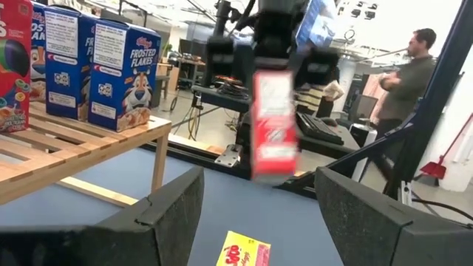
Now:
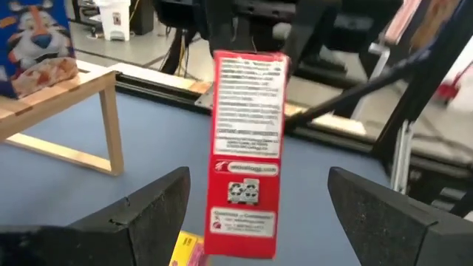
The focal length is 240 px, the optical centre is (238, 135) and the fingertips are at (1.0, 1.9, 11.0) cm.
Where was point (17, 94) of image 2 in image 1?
[117, 129]
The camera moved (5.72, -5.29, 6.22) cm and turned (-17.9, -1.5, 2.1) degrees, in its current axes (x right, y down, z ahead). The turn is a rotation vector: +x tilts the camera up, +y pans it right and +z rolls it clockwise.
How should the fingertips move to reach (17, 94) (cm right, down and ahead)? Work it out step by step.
Same point in image 1: (117, 129)
Lens distortion: small
With the camera's turn undone = (117, 129) rotated by (17.9, 1.5, -2.1) degrees = (117, 56)
Shift in x = 117 - 17 = 100 px
Pixels from centre = 117 - 238 = -121 px
Depth = (focal length * move right - pixels from centre * move ahead) / shift = (240 * 5.72 - (-121) * 6.22) / 100 = (1372.8 - (-752.62)) / 100 = 2125.42 / 100 = 21.3 cm
Right of the camera ~ -19.9 cm
Down from the camera ~ -3.7 cm
From the fingertips = (right, down, depth) - fingertips = (-19.9, -3.7, 21.3) - (1.0, 1.9, 11.0) = (-20.9, -5.6, 10.3) cm
If I closed now, would that point be between the fingertips? no
